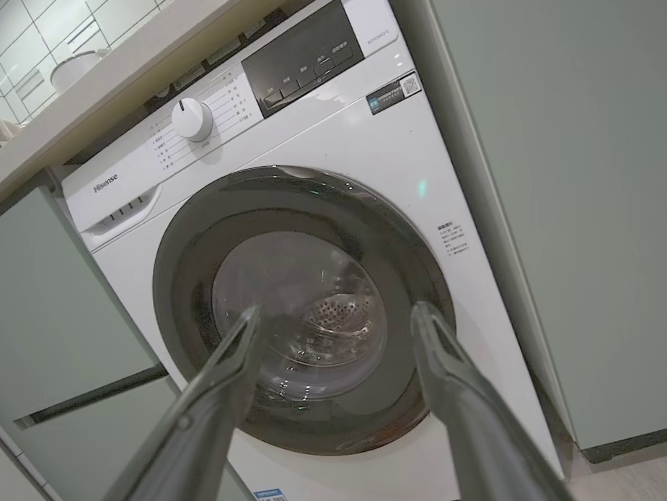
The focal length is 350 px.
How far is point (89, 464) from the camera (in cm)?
80.3
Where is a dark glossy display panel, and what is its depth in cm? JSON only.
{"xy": [302, 55], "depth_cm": 45.8}
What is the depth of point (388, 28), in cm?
43.3
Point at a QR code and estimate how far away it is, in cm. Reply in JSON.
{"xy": [411, 86], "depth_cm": 43.5}
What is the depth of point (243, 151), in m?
0.50
